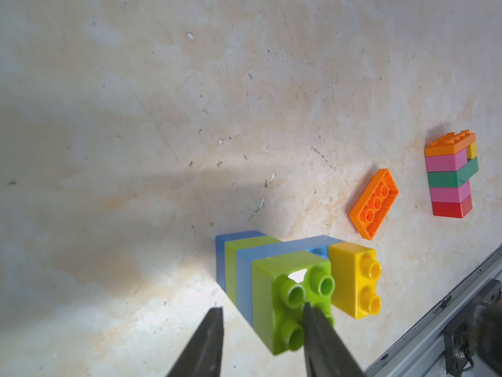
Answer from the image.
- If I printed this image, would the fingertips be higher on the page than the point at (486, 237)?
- No.
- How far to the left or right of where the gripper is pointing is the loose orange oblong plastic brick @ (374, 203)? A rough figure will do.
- Right 12 cm.
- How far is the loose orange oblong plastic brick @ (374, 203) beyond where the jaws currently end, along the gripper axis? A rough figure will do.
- 13 cm.
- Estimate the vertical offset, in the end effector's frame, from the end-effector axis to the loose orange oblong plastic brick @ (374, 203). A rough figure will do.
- Down 3 cm.
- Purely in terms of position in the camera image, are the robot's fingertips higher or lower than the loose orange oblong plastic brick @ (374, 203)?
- Lower.
